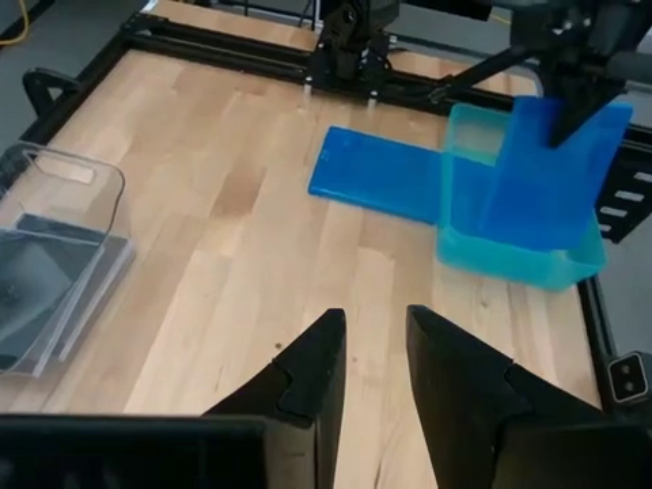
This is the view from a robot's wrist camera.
how much deeper in the frame is the surface at 405,80 than the surface at 175,189
(a) 30.9 cm
(b) 18.5 cm
-> (b)
how much deeper in the frame is the surface at 279,209 than the surface at 48,367
(a) 16.1 cm
(b) 8.8 cm
(c) 4.8 cm
(d) 2.6 cm
-> (a)
The surface at 131,209 — depth?
(a) 118.3 cm
(b) 54.0 cm
(c) 79.9 cm
(d) 175.0 cm
-> (b)
